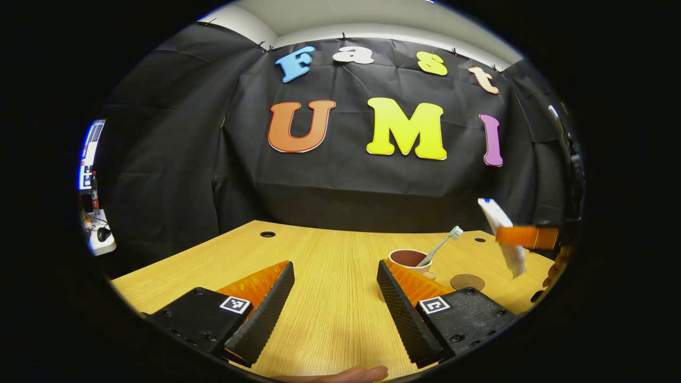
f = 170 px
depth of the surface at (251, 114): 644 millimetres
depth of the surface at (192, 194): 548 millimetres
depth of the surface at (198, 174): 568 millimetres
depth of the surface at (381, 83): 635 millimetres
depth of the surface at (201, 263): 281 millimetres
